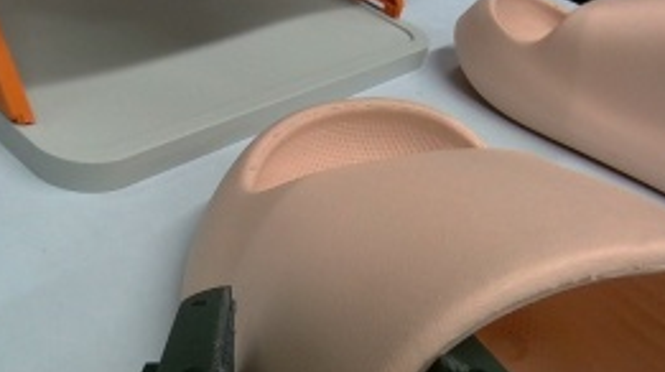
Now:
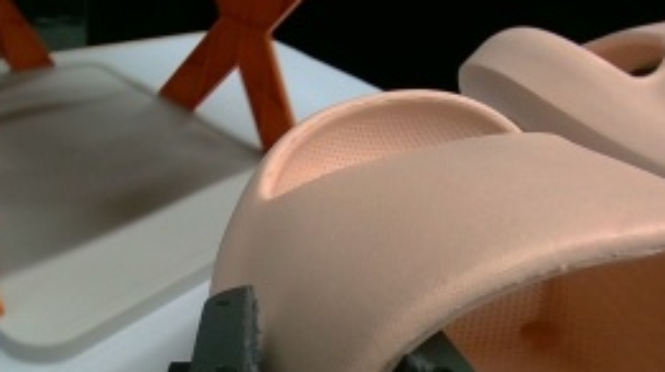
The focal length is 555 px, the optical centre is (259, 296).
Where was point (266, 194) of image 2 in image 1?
moved
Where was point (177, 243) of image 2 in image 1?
[250, 75]
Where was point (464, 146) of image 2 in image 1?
moved
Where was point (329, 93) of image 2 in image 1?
out of view
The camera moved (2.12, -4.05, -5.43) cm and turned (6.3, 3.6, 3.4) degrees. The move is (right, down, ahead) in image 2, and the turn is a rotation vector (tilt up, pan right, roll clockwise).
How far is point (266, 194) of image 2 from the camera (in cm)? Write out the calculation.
Same point in image 1: it moved, so can't triangulate
Depth ≈ 14.2 cm
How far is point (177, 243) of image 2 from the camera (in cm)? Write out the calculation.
Same point in image 1: (250, 75)
Lens distortion: small
Without the rotation = (250, 75) rotated by (-6.3, -3.6, -3.4) degrees = (205, 144)
Disparity in y = 144 − 243 = -99 px
Pixels from centre = 144 − 296 = -152 px
Depth = (focal length × move down − pixels from centre × move ahead) ÷ disparity = (555 × (-4.05) − (-152) × (-5.43)) ÷ (-99) = (-2247.75 − 825.36) ÷ (-99) = -3073.11 ÷ (-99) = 31.0 cm
